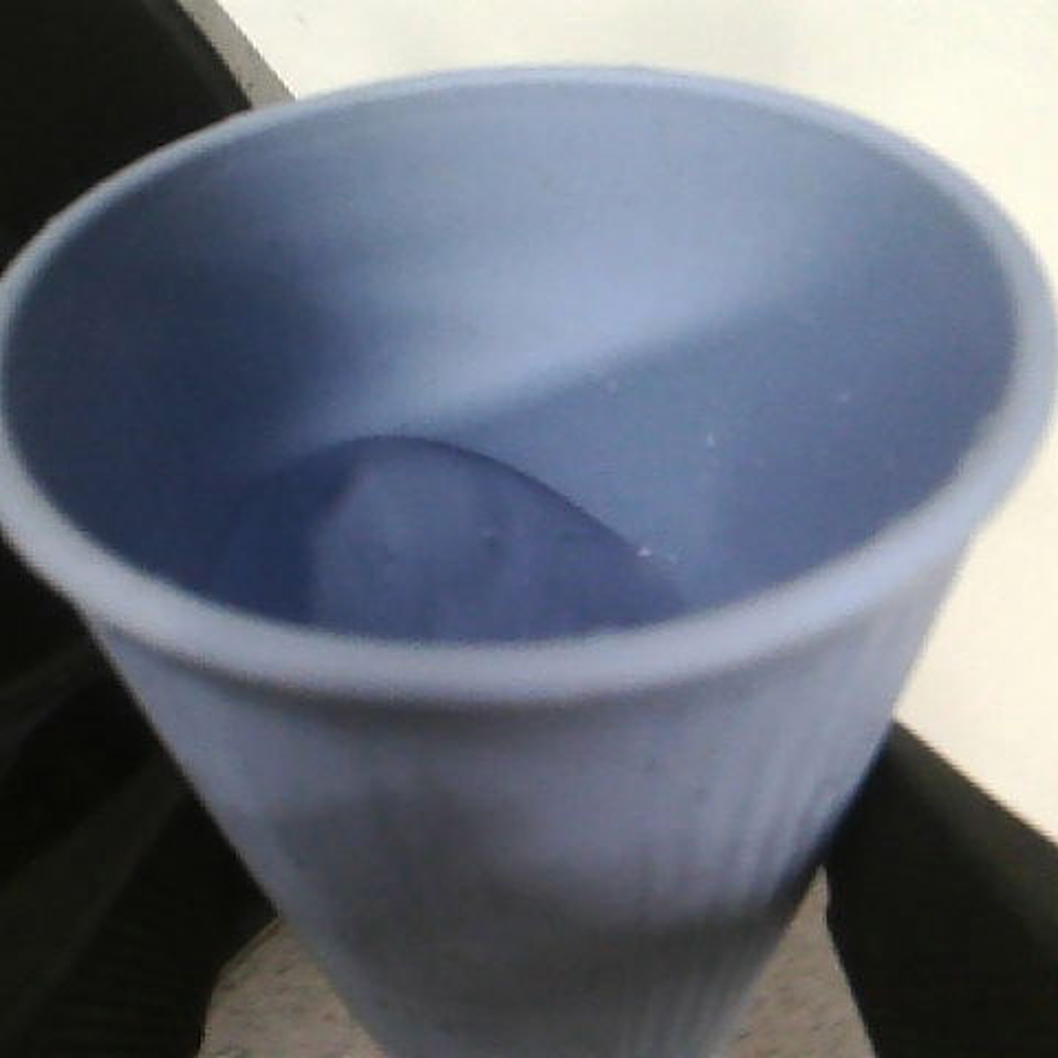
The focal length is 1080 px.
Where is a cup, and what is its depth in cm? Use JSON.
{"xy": [702, 303], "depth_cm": 12.7}
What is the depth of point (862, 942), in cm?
7.3
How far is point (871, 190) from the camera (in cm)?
10.6
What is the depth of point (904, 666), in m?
0.08
